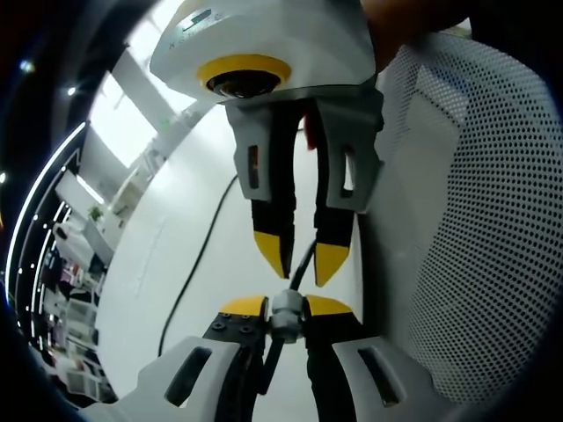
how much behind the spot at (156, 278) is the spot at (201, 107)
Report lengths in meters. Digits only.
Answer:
1.726
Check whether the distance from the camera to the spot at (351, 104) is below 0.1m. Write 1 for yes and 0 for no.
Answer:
1
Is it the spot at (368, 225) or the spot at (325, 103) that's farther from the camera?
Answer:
spot at (368, 225)
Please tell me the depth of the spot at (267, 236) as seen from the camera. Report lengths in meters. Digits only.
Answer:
0.124
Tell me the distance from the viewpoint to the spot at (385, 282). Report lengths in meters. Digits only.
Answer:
0.172
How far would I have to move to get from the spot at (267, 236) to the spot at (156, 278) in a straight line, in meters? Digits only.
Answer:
0.424
